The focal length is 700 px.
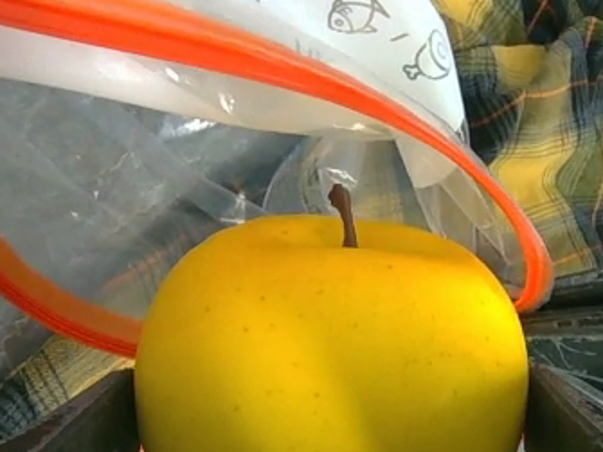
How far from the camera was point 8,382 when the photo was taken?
0.650 ft

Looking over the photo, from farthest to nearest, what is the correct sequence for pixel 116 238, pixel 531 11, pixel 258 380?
pixel 531 11, pixel 116 238, pixel 258 380

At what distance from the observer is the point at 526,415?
0.130m

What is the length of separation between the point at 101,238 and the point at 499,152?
0.201 metres

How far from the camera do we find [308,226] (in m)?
0.135

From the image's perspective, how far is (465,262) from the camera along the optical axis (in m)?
0.128

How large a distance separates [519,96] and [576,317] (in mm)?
196

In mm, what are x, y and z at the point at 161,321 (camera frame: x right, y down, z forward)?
(-24, 17, 123)

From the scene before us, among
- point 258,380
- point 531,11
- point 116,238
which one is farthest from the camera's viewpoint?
point 531,11

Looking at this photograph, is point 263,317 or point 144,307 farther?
point 144,307

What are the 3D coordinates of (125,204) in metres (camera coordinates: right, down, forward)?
(-0.056, -0.006, 0.229)

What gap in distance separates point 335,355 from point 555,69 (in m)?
0.295

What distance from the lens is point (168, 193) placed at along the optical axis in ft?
0.787

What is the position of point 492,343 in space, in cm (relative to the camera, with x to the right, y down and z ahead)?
(3.3, 2.0, 11.8)

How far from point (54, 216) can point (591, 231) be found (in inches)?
11.83

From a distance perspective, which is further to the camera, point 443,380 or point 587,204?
point 587,204

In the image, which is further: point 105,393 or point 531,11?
point 531,11

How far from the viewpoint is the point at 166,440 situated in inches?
4.66

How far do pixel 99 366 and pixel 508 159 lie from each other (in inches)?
8.78

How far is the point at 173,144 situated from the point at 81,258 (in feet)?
0.164

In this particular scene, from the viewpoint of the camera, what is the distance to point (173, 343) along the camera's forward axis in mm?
118

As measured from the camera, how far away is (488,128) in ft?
1.108

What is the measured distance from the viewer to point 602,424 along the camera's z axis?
105 millimetres
